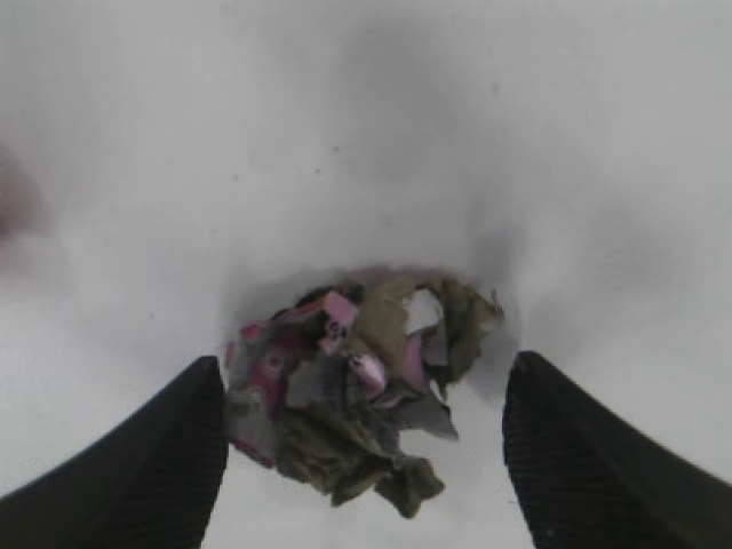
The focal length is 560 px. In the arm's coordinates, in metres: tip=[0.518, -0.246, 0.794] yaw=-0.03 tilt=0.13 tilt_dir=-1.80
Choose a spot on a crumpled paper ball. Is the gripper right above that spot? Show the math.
Crumpled paper ball: at (355, 389)
Spot straight below the gripper: (362, 370)
Error right in the image ≈ -0.001 m
Error up in the image ≈ 0.008 m (measured parallel to the ground, though from here the point appears below the landing spot)
Image right, in the arm's axes = (cos(yaw), sin(yaw)) = (cos(-0.03), sin(-0.03)) = (1.000, -0.030)
Image up, in the arm's axes = (-sin(yaw), cos(yaw)) = (0.030, 1.000)
Move = error right · image right + error up · image up = -0.001 · (1.000, -0.030) + 0.008 · (0.030, 1.000) = (-0.001, 0.008) m
Target = tip + move = (0.518, -0.246) + (-0.001, 0.008) = (0.517, -0.238) m
Distance to move = √((-0.001)² + 0.008²) = 0.008 m
Lined up (within 0.02 m)? 0.008 < 0.02, so yes
